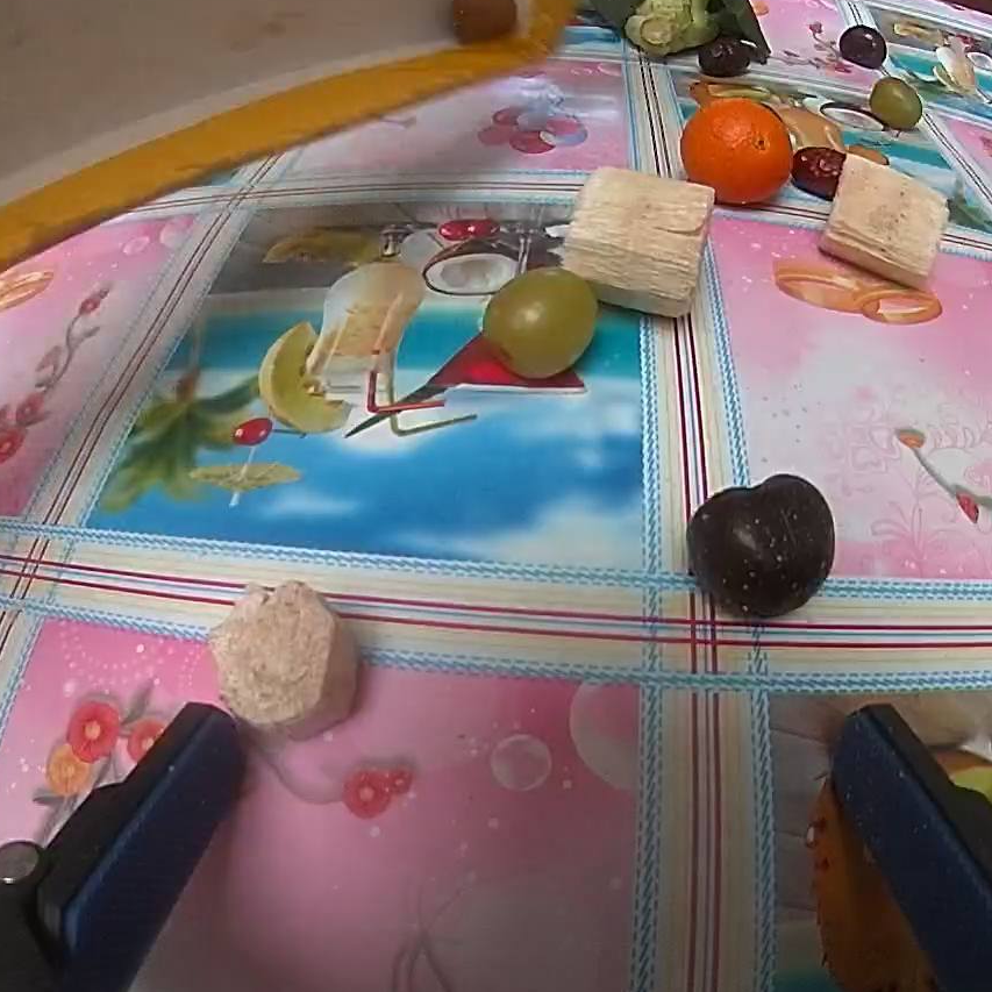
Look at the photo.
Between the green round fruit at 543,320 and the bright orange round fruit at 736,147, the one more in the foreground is the green round fruit.
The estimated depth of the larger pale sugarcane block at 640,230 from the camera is 15 cm.
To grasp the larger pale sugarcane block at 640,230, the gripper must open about 3 cm.
